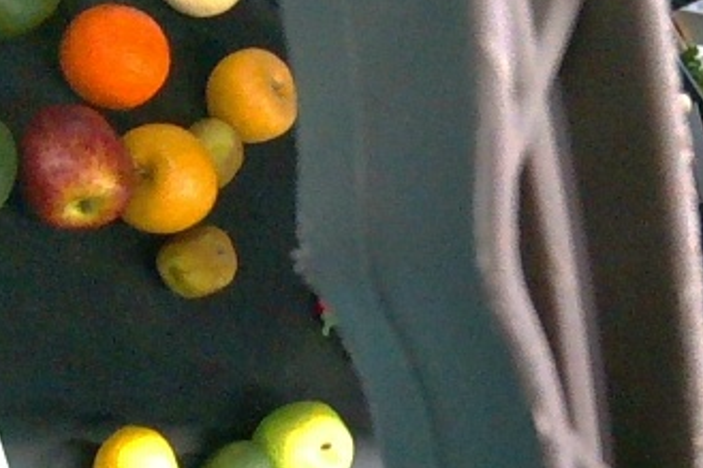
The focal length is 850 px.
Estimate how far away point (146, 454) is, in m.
0.561
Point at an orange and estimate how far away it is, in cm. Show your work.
Pixel: (116, 52)
Edge pixels: (60, 57), (169, 57)
Size in pixels = 169 − 60 = 109 px
Real size ≈ 7.7 cm
Distance from the camera = focal length × real size / size in pixels = 850 × 7.7 / 109 = 60.0 cm
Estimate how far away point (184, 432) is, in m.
0.647
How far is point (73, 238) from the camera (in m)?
0.602
